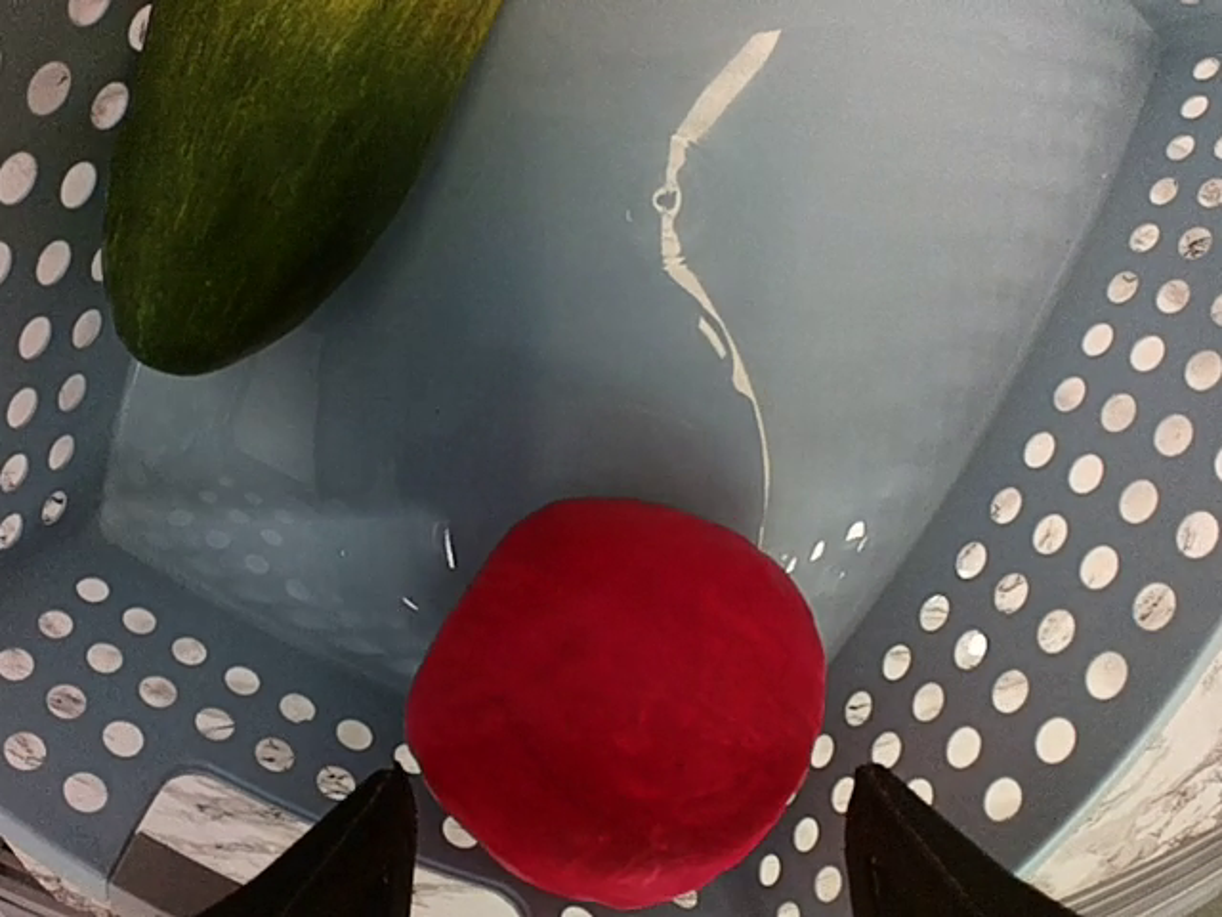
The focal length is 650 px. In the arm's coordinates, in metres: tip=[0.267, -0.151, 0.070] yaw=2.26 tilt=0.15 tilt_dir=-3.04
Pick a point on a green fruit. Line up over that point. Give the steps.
Green fruit: pixel (287, 119)
Going straight down, the gripper lands at: (629, 806)
Offset right in the picture ~ -0.042 m
Offset up in the picture ~ 0.103 m
Picture right, in the arm's axes = (cos(yaw), sin(yaw)) = (cos(2.26), sin(2.26)) = (-0.636, 0.772)
Picture up, in the arm's axes = (-sin(yaw), cos(yaw)) = (-0.772, -0.636)
Move = offset right * picture right + offset up * picture up = -0.042 * (-0.636, 0.772) + 0.103 * (-0.772, -0.636) = (-0.053, -0.098) m
New position = tip + move = (0.267, -0.151) + (-0.053, -0.098) = (0.214, -0.249) m
Distance to move = sqrt((-0.053)**2 + (-0.098)**2) = 0.111 m
Already lined up (within 0.02 m)? 0.111 >= 0.02, so no
